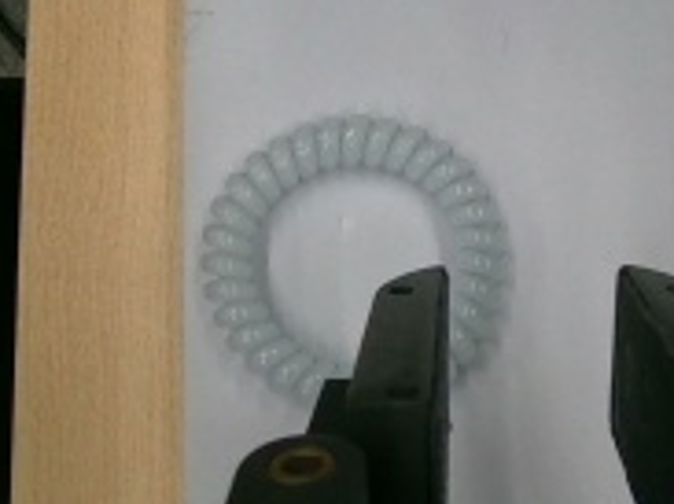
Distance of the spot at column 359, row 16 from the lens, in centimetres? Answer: About 15.2 centimetres.
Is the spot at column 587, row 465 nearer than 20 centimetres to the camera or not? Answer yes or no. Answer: Yes.
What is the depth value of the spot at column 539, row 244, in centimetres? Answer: About 14.1 centimetres.
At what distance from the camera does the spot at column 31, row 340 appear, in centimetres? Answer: About 17.4 centimetres.
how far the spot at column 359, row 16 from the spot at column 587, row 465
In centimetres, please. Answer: About 9.2 centimetres.
